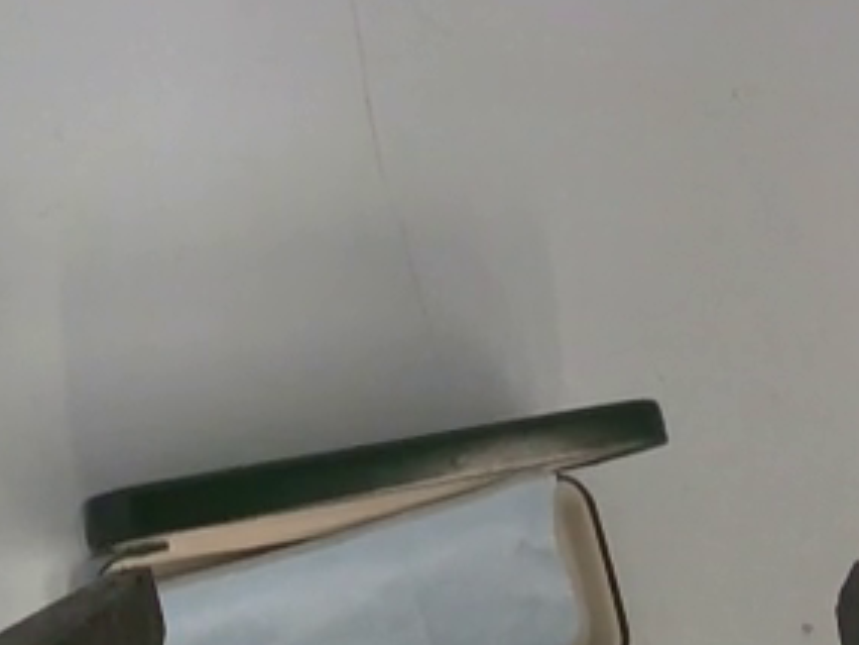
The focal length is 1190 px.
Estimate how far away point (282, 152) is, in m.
0.411
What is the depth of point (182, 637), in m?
0.357
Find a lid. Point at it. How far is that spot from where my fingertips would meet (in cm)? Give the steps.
Where the fingertips would meet: at (494, 568), depth ≈ 14.9 cm
Lid: at (591, 434), depth ≈ 32.7 cm
Forward = object depth - fingertip depth = 32.7 - 14.9 = 17.8 cm
Right of the fingertips ≈ 2.4 cm
Down from the fingertips ≈ -1.6 cm
Distance = √(forward² + right² + down²) = √(17.8² + 2.4² + (-1.6)²) = 18.0 cm
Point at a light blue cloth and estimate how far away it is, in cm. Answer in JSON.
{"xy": [400, 613], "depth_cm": 37.8}
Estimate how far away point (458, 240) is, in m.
0.424
